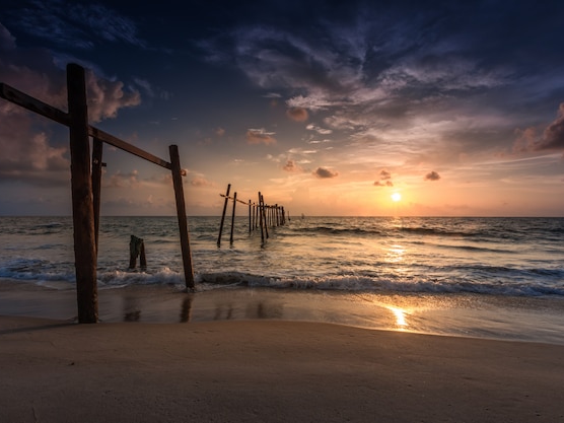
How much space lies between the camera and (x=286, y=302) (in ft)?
21.6

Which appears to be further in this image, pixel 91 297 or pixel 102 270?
pixel 102 270

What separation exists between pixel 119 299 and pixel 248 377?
17.0 ft

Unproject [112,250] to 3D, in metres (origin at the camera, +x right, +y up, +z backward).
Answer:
(-9.42, -2.17, -17.50)

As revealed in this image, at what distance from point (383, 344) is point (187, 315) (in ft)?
10.9

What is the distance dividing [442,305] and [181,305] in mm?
5322

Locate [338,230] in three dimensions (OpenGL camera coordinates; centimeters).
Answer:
(741, -259, -4099)

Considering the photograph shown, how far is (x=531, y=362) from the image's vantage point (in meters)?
3.38

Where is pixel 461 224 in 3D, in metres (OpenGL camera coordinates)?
(35.11, -2.67, -60.87)

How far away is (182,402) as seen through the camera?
2.19m

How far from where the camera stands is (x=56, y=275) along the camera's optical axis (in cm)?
919

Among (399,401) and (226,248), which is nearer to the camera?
(399,401)

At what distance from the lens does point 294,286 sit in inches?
324

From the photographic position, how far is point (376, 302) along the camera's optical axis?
6.62 m

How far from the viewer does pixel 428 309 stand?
6072 mm

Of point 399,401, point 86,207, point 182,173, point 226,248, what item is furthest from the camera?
point 226,248

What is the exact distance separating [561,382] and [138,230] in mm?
41198

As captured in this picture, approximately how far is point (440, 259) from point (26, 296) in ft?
50.1

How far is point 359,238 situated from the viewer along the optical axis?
95.6 feet

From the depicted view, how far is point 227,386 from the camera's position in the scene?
2.43 meters

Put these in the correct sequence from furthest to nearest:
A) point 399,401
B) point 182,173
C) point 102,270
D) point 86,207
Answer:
point 102,270 > point 182,173 > point 86,207 > point 399,401

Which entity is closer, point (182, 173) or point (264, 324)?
point (264, 324)

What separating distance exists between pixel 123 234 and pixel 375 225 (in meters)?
47.5
